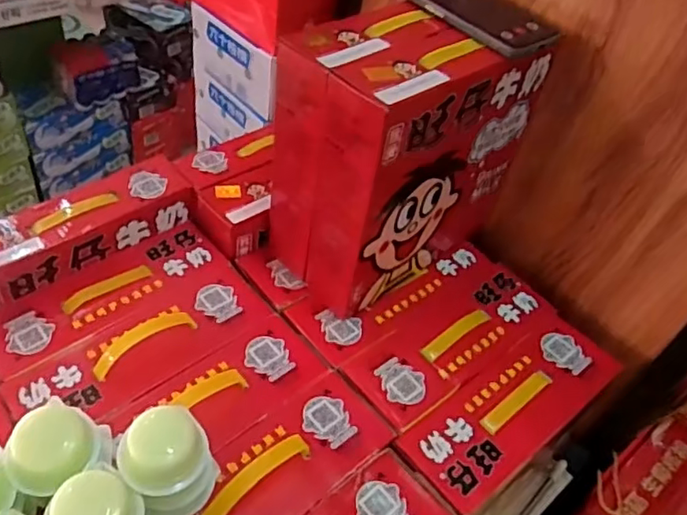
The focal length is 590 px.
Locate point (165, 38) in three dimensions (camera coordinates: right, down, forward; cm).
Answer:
(-62.8, -76.8, 202.1)

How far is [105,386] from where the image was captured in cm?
56.6

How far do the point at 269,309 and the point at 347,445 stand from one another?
0.18m

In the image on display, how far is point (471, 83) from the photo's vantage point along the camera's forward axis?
53.9 centimetres

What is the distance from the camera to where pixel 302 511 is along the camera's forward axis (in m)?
0.52

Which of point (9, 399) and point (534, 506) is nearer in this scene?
point (9, 399)

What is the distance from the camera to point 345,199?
569mm

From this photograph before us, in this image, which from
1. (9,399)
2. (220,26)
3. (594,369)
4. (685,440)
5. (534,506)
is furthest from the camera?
(685,440)

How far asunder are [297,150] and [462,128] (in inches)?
6.39

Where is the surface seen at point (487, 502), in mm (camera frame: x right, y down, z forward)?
(129, 222, 552)

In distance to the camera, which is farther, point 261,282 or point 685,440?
point 685,440

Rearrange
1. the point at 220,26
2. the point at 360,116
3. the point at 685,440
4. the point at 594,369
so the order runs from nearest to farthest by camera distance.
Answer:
the point at 360,116
the point at 594,369
the point at 220,26
the point at 685,440

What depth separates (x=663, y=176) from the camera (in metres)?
0.61

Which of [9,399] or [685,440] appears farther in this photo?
[685,440]

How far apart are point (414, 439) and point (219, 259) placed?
30.2cm

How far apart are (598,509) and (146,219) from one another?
73.9 centimetres

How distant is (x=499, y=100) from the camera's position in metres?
0.60

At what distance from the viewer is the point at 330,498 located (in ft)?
1.73

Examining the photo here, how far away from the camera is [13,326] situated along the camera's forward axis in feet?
1.95

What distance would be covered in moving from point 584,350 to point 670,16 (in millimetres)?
347

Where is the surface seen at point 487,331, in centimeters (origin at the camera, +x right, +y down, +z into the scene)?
(16.0, 8.2, 67.8)

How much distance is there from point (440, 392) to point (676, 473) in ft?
1.87

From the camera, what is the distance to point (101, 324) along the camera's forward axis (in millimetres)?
612
